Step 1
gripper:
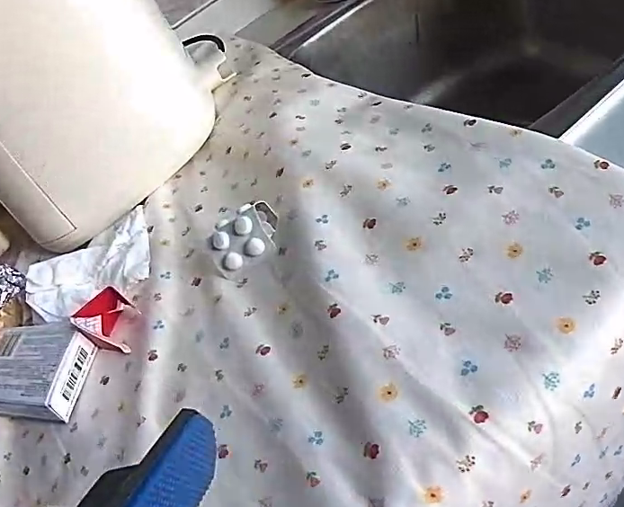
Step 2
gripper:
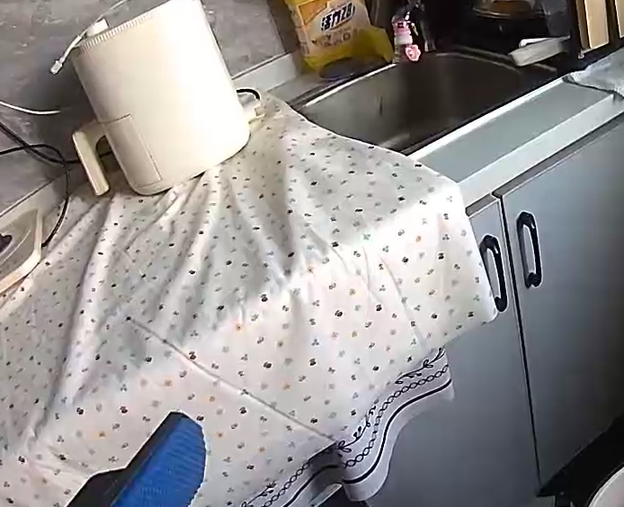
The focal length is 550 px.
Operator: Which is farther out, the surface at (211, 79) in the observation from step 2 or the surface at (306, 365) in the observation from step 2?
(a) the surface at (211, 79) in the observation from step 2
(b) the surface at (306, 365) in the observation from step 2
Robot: a
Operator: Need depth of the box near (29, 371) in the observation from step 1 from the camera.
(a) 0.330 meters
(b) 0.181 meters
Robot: a
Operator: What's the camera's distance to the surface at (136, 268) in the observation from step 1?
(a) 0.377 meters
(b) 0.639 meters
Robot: a
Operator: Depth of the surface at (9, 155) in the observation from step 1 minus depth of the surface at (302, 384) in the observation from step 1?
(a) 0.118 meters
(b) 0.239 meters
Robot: a
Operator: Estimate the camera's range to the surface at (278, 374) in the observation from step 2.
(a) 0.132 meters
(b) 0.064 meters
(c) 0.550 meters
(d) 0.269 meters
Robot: c
